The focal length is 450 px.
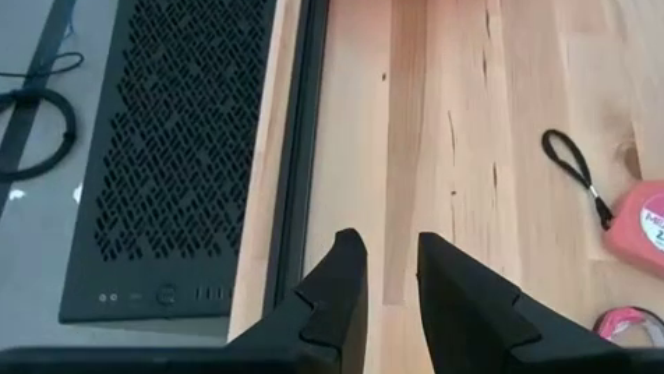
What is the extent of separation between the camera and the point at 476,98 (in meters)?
0.330

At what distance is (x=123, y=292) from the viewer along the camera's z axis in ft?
1.687

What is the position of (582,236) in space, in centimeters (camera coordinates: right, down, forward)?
(16.5, 3.3, 28.7)

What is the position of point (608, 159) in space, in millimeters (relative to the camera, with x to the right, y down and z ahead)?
(194, -19, 304)

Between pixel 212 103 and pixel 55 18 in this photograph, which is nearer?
pixel 212 103

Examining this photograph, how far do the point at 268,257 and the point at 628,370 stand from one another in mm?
265

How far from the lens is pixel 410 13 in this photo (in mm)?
362

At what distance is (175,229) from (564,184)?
415mm

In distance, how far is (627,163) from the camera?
30.1 cm

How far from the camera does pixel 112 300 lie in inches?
20.16

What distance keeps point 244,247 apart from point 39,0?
5.270 feet

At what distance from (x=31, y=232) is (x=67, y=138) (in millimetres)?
265

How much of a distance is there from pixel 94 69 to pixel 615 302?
1.464 meters

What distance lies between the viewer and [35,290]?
3.761 feet

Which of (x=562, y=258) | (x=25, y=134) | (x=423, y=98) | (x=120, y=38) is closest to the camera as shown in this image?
(x=562, y=258)

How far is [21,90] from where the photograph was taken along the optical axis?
4.469 feet

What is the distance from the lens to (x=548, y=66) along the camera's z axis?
1.094ft

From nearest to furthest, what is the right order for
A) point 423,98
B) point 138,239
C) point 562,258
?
point 562,258 < point 423,98 < point 138,239

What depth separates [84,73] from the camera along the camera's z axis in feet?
4.474

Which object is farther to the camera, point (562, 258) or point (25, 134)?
point (25, 134)

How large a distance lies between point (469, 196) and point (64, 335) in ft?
3.702

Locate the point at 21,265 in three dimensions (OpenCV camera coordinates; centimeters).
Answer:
(-77.6, 19.7, 117.4)
